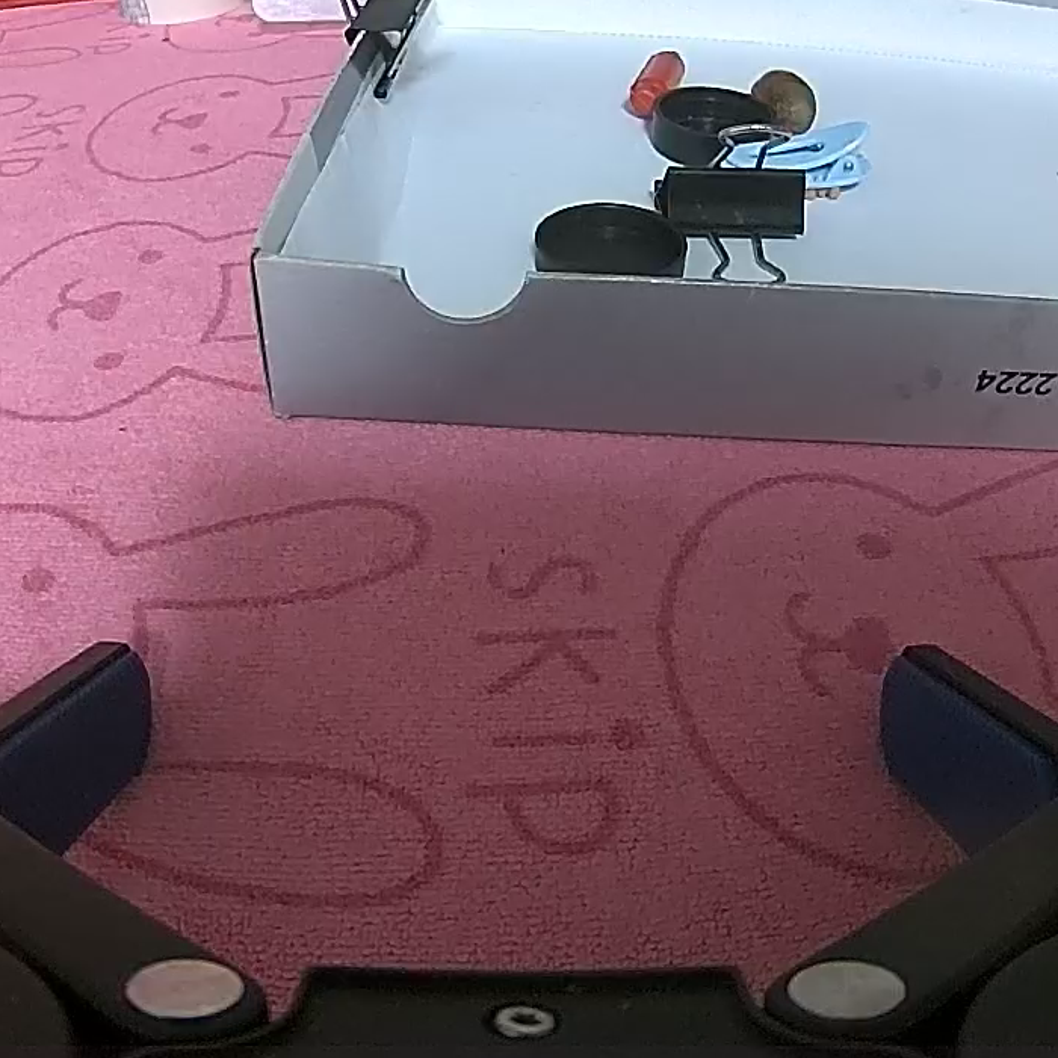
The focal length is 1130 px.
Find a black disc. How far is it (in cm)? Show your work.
Pixel: (606, 241)
Edges: (535, 236), (686, 243)
Size in pixels = sqrt((686 - 535)^2 + (243 - 236)^2) = 151 px
Real size ≈ 3.4 cm
Distance = focal length * real size / size in pixels = 1130 * 3.4 / 151 = 25.4 cm
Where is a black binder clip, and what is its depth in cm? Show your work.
Pixel: (735, 206)
Edges: (706, 241), (802, 173)
Size in pixels = sqrt((802 - 706)^2 + (241 - 173)^2) = 118 px
Real size ≈ 2.8 cm
Distance = focal length * real size / size in pixels = 1130 * 2.8 / 118 = 26.8 cm
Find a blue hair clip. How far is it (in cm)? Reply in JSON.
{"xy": [818, 157], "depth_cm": 27.6}
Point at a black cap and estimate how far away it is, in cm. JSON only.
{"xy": [705, 120], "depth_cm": 29.7}
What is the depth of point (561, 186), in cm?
28.0
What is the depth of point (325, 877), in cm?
13.5
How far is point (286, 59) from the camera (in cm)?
36.7
